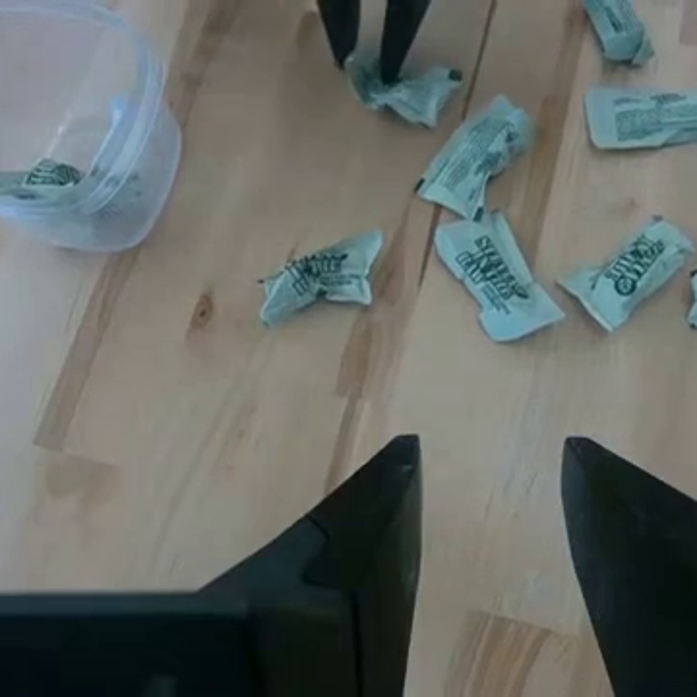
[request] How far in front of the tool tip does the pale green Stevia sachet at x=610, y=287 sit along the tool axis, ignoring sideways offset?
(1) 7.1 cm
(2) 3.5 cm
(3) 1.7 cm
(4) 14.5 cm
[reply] 4
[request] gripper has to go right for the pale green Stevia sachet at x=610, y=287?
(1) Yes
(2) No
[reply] 1
